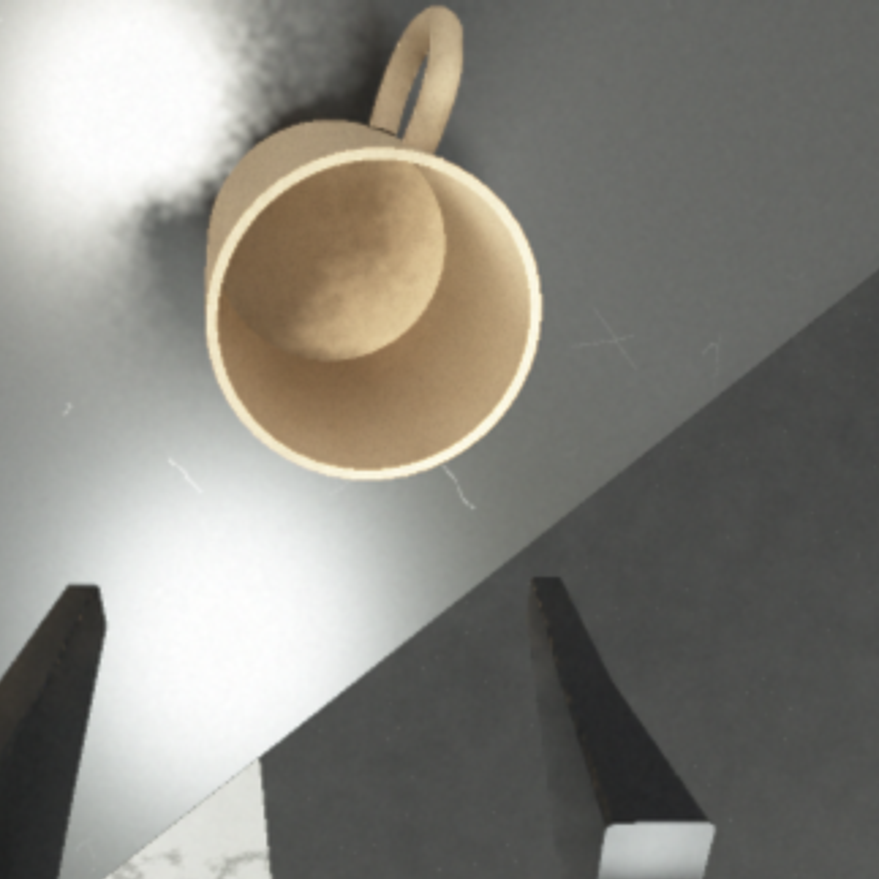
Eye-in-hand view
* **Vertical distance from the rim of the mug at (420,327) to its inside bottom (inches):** 4.3
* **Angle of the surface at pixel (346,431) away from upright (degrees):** 1
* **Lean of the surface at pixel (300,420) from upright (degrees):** 1
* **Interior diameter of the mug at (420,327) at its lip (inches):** 3.7
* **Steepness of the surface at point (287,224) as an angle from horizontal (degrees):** 0
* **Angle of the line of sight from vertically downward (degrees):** 24
